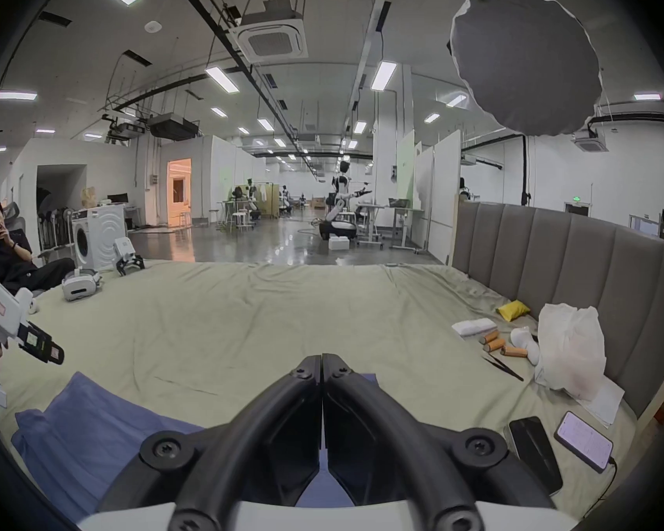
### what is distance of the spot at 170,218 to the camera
5.95 meters

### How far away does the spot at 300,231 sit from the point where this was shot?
5.15 meters

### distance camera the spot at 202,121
5.50 meters

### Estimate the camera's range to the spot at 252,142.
6.58 meters

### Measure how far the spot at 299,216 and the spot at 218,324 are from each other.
6.31 meters

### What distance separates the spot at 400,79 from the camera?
4.64 meters

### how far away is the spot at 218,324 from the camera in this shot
0.51 meters

